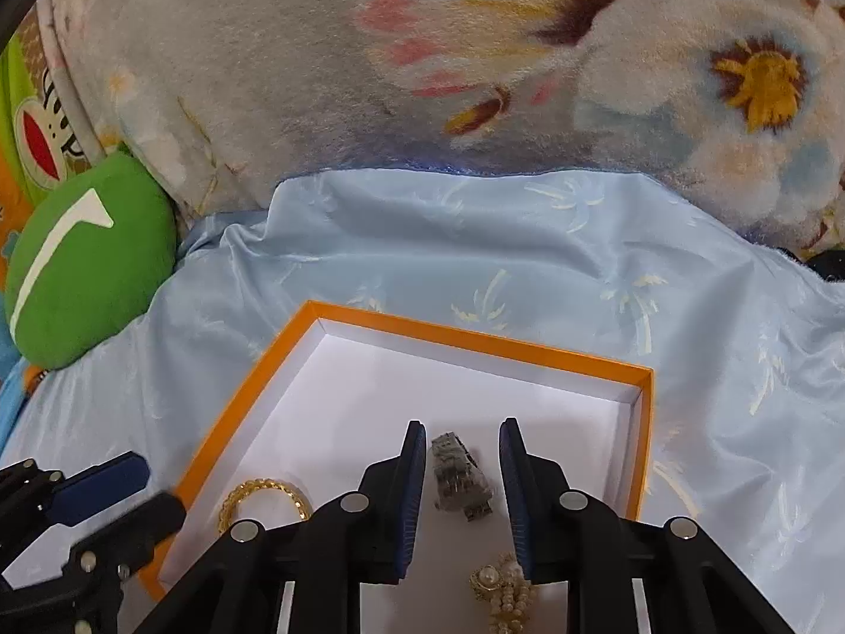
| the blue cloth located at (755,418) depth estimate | 14 centimetres |
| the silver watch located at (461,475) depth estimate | 15 centimetres |
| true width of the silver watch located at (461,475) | 2 centimetres |
